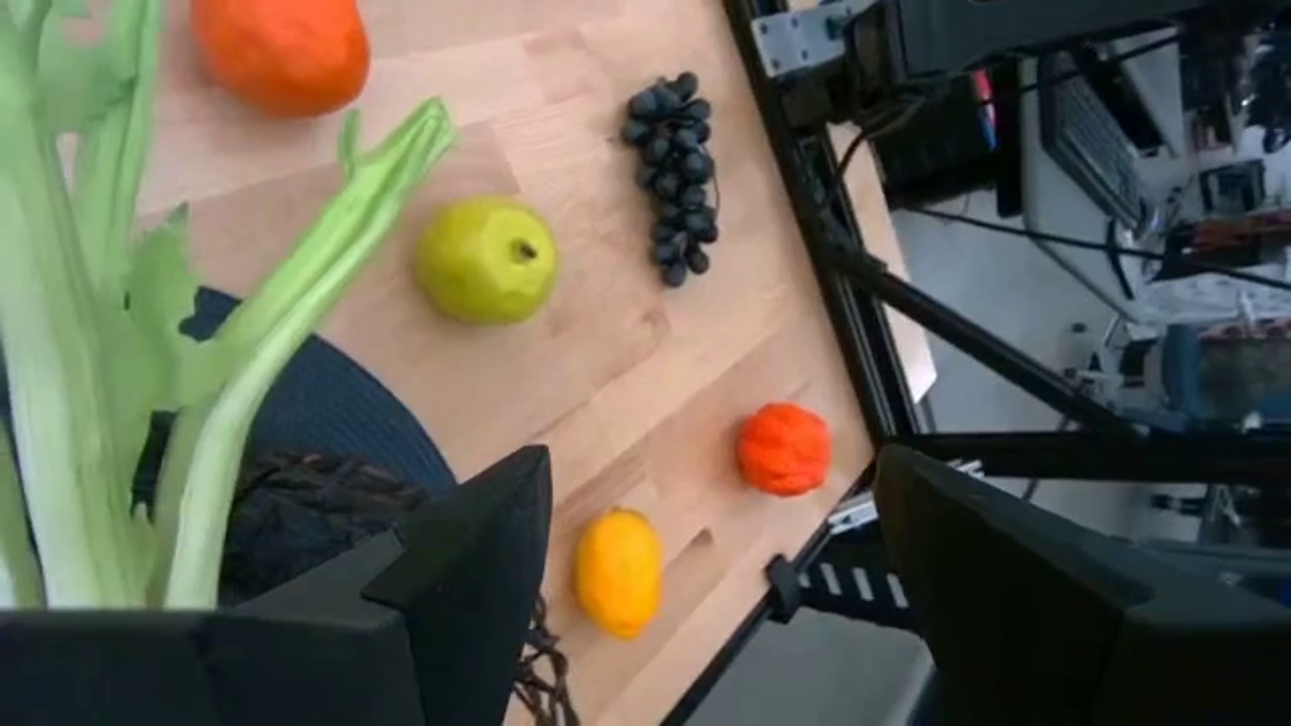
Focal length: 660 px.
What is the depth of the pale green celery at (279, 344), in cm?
19.7
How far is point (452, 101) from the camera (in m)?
0.392
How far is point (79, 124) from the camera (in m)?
0.158
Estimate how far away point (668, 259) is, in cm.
48.7
